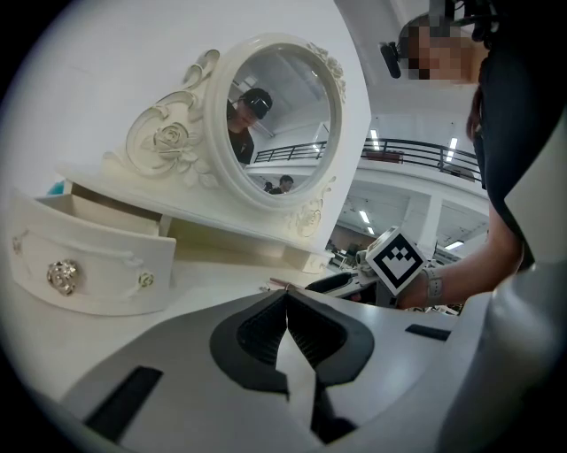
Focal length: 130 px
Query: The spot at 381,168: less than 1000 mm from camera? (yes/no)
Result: no
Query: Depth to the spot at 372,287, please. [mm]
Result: 158 mm
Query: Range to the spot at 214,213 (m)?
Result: 0.295 m
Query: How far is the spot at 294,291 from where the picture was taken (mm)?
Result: 102 mm
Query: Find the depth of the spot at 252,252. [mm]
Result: 397 mm
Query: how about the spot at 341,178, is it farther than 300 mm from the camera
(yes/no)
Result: yes
